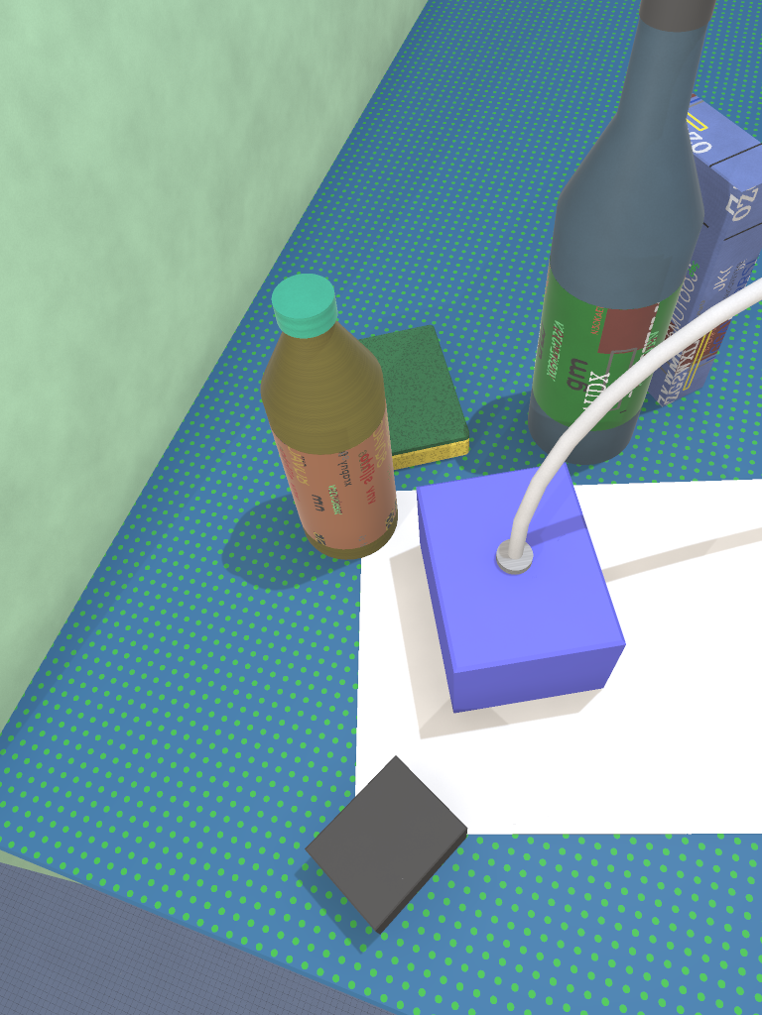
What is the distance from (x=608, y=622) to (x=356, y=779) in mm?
170

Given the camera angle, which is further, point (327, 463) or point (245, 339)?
point (245, 339)

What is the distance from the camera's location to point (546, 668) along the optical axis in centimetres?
42.0

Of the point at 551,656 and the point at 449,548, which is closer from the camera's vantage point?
the point at 551,656

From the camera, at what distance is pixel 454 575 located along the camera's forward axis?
432 mm

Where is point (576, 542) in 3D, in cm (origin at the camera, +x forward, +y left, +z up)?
(43.7, -11.0, -2.0)

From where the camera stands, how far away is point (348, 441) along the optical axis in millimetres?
417

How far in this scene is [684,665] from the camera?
0.472 m

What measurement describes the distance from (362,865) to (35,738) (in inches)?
8.79

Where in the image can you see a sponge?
(419, 397)

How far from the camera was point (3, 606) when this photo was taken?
1.498 ft

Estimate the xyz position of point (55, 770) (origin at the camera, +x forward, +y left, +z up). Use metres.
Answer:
(0.469, 0.196, -0.158)

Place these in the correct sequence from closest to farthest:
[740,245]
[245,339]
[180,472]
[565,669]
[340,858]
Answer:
1. [340,858]
2. [565,669]
3. [740,245]
4. [180,472]
5. [245,339]

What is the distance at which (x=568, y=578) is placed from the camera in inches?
16.78

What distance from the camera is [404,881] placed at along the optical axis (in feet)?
1.284

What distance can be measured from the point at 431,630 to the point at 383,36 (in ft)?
2.090

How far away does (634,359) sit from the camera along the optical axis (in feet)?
1.517

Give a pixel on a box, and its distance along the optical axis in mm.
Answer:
[387, 844], 401 mm

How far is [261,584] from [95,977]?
849mm
